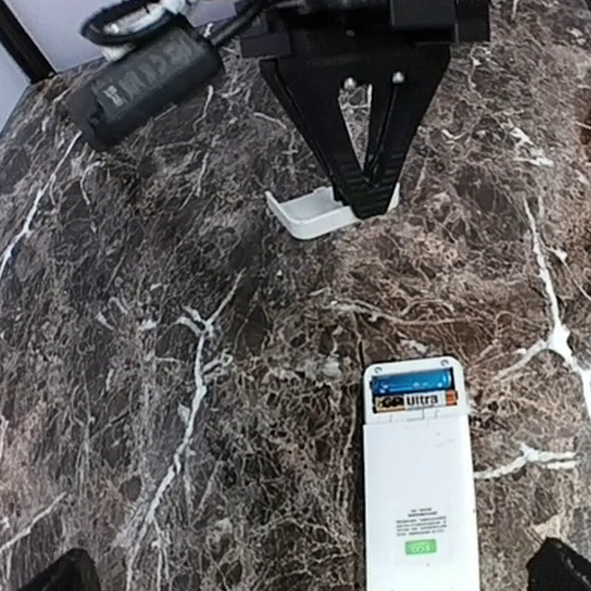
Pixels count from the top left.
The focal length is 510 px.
Operator: From the blue battery seen at [433, 381], is the gripper toward the right or left edge of the image? Answer in JSON.
Robot: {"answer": "left"}
Operator: The green sticker seen at [424, 546] left or right of gripper? Answer in JSON.
Robot: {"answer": "right"}
Operator: What vertical direction in the picture is the green sticker seen at [424, 546] from the blue battery seen at [433, 381], up or down? Answer in JSON.
Robot: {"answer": "down"}
